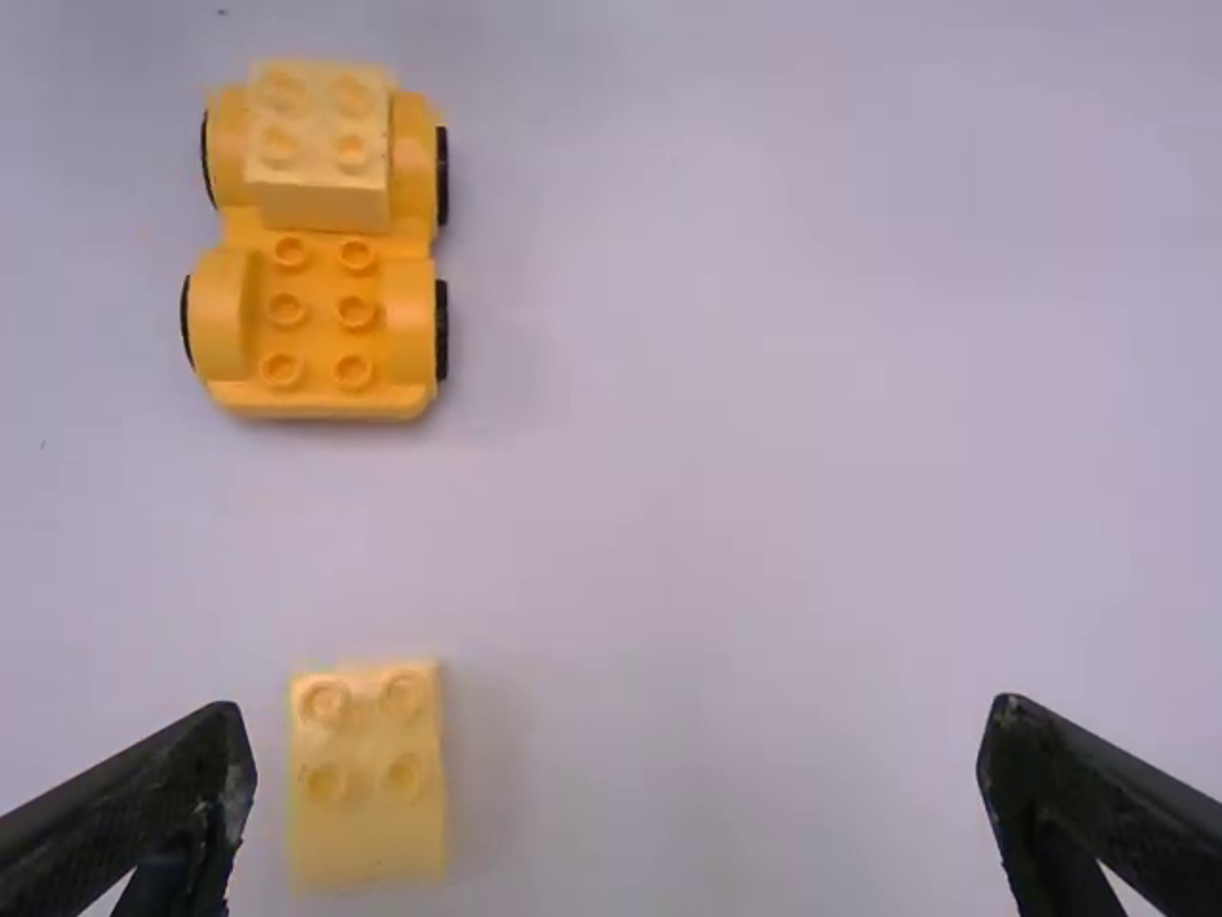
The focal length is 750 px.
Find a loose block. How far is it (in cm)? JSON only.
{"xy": [369, 780], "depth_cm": 15.8}
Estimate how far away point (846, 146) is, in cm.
26.4
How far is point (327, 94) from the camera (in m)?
0.181
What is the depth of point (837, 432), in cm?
23.0
